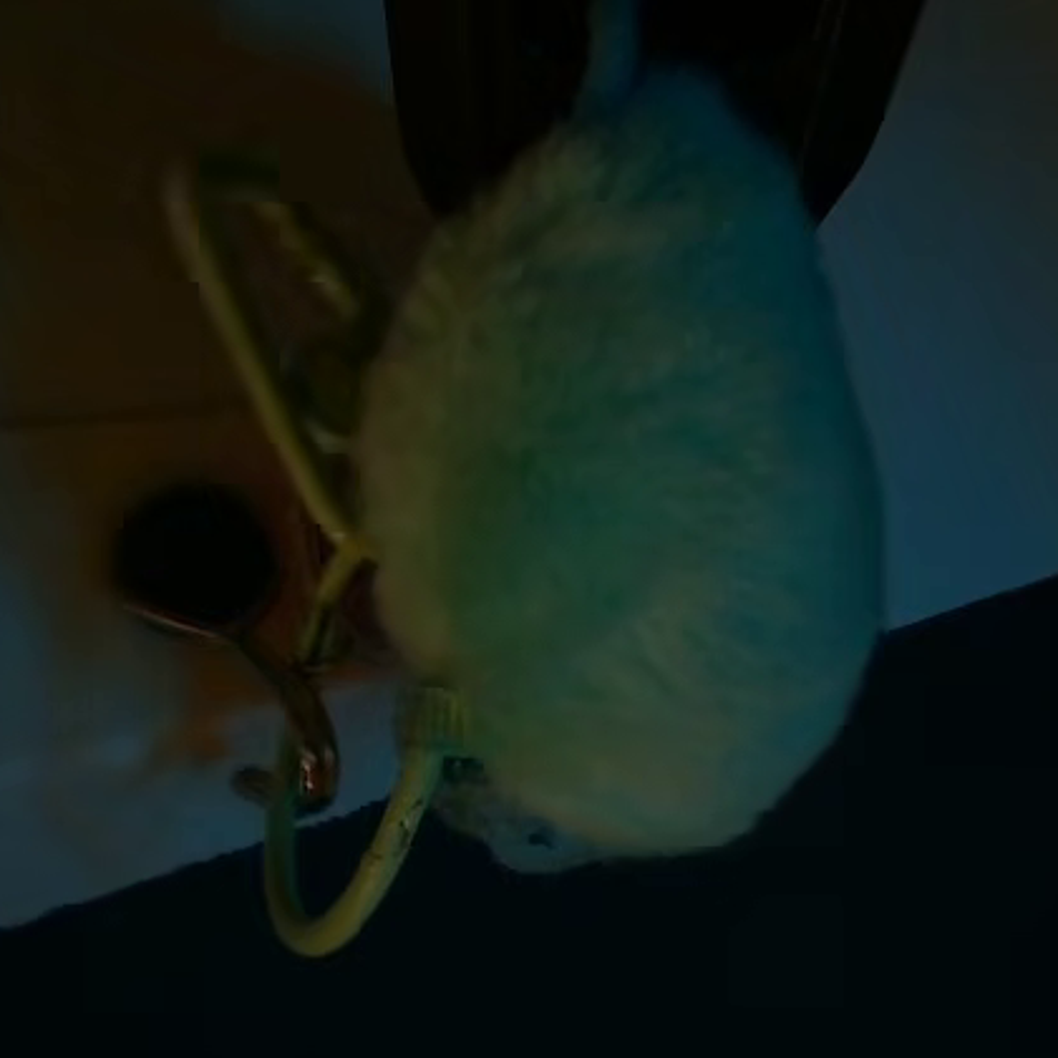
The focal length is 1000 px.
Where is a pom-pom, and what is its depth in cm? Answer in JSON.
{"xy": [625, 512], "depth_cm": 6.4}
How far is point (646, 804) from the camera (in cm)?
7.0
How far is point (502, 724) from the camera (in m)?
0.070
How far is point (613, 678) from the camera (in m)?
0.066
